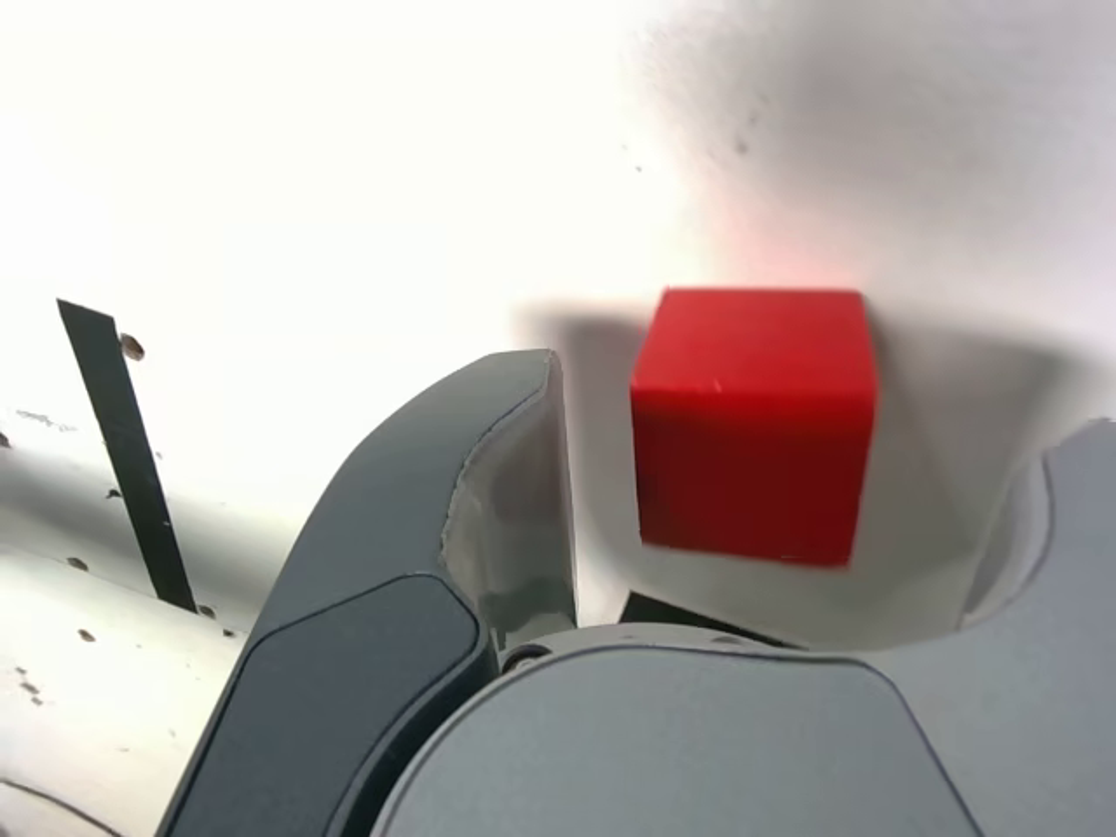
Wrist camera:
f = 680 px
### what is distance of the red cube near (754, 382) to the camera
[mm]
It's 110 millimetres away.

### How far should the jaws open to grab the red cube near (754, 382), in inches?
1.5 inches wide.

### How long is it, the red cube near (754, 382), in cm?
Best guess, 5.3 centimetres.

